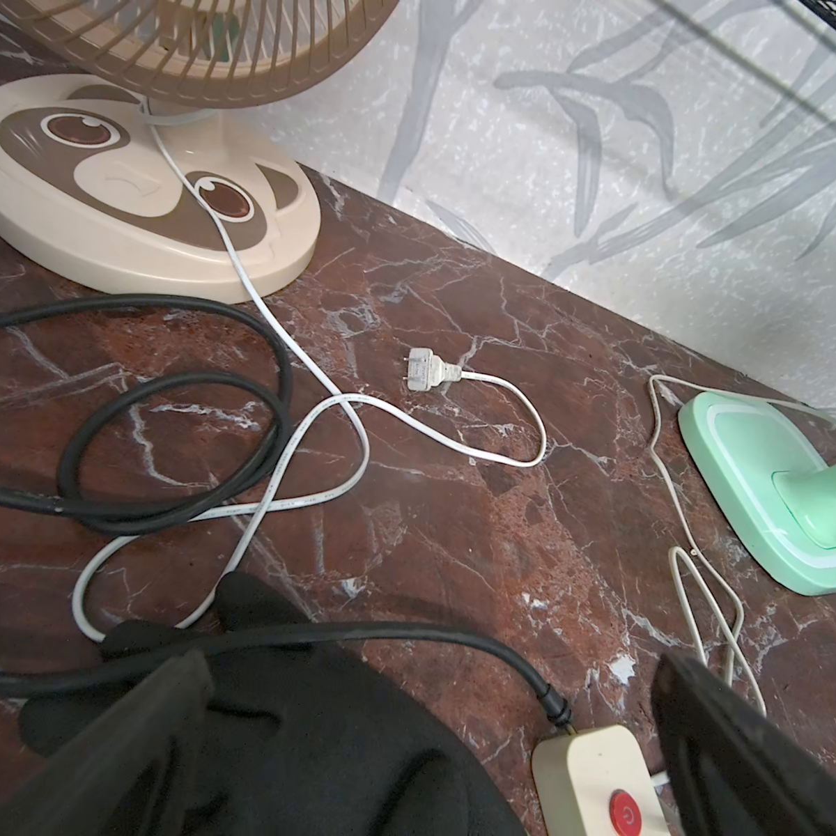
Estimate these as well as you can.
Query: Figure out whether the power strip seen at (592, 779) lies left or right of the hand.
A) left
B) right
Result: B
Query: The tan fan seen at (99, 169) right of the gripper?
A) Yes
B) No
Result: B
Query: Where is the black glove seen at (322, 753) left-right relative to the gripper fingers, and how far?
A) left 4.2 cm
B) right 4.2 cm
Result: A
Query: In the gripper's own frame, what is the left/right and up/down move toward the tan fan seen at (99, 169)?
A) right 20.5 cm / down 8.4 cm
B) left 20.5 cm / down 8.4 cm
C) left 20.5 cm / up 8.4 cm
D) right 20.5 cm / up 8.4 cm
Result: C
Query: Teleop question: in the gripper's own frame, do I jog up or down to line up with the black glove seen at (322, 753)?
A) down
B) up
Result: A
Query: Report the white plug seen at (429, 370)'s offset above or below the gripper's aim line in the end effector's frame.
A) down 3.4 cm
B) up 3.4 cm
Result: A
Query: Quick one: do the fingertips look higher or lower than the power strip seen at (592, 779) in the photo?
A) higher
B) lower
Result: A
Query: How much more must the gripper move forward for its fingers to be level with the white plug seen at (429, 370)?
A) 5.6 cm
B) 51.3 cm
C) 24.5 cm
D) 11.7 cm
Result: C
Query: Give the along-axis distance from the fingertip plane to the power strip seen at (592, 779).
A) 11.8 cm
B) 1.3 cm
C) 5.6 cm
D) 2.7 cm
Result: C
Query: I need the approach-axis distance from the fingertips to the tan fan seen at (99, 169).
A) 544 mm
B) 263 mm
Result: B
